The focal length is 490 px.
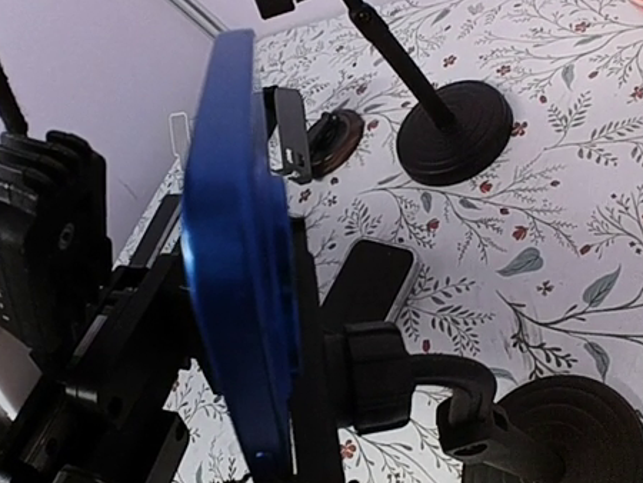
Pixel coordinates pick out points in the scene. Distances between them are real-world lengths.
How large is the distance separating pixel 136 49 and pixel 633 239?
32.92 inches

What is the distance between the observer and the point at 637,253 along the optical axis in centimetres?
26.5

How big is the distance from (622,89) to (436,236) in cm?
19.8

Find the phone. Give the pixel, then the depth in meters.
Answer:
(373, 277), 0.386 meters

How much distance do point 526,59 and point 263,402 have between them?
439 millimetres

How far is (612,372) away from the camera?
0.798 feet

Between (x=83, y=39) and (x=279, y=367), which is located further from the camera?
(x=83, y=39)

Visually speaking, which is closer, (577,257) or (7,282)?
(7,282)

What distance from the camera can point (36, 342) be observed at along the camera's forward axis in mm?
105

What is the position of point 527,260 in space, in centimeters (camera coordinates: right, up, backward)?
(14.3, -1.2, -31.7)

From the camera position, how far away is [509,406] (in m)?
0.265

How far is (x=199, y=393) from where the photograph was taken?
0.465 meters

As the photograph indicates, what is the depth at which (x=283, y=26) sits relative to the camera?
2.644ft

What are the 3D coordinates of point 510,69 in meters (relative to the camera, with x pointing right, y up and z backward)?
(0.179, 0.161, -0.416)

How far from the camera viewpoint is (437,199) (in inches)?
15.70

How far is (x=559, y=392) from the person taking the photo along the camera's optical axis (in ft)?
0.822

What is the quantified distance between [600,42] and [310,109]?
0.362 metres

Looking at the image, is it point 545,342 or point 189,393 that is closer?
point 545,342
